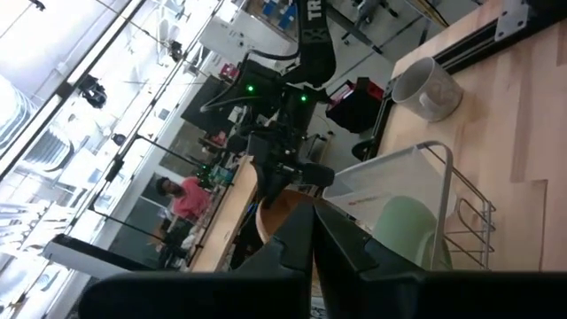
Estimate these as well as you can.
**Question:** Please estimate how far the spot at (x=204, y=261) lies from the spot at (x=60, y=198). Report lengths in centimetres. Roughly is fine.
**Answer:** 253 centimetres

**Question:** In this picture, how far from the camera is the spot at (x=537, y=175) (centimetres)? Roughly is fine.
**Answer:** 36 centimetres

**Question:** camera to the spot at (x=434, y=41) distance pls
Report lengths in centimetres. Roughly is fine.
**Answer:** 72 centimetres

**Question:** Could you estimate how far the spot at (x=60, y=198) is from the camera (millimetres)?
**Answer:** 3427 millimetres

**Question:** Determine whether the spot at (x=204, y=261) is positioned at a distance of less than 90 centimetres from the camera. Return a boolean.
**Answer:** false

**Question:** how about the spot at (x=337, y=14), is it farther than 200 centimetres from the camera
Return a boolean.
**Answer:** true

